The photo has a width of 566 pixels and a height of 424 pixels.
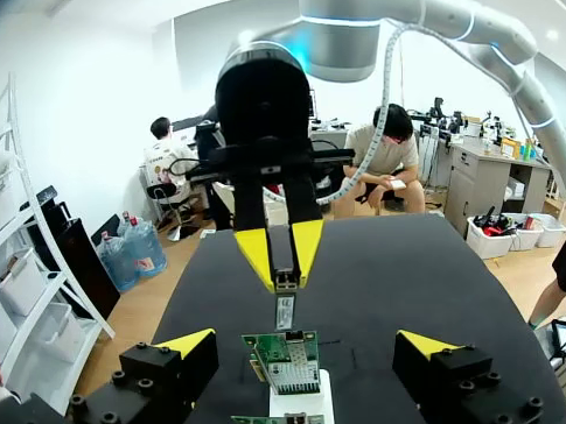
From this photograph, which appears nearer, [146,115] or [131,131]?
[131,131]

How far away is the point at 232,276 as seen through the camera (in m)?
0.501

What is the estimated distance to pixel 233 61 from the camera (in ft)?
0.478

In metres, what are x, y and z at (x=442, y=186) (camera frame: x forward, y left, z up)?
(2.371, -1.802, 0.343)

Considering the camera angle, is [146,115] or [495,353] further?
[146,115]

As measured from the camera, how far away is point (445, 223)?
1.859 ft

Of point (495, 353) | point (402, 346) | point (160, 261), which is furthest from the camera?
point (160, 261)

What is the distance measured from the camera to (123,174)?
7.084 feet

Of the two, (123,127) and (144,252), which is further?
(123,127)

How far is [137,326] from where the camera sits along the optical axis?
130.4cm

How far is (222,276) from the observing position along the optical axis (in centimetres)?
50.5

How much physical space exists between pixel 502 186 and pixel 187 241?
2861 mm

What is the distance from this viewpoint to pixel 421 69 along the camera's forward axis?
2222mm

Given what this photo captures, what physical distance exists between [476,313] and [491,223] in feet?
5.578

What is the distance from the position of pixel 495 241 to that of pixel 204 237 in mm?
1879

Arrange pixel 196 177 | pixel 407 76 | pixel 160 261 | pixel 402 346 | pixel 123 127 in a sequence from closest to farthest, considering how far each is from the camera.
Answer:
pixel 402 346, pixel 196 177, pixel 160 261, pixel 123 127, pixel 407 76

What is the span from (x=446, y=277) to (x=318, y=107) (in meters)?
2.597

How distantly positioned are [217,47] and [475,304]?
330.6 cm

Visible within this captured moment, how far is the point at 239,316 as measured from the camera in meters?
0.400

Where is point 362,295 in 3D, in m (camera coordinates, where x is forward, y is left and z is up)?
(0.404, -0.141, -0.147)

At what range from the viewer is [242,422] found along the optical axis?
12.5 centimetres

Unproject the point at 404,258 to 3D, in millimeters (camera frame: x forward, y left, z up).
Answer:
(473, -259, -94)

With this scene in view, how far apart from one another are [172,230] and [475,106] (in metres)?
3.958
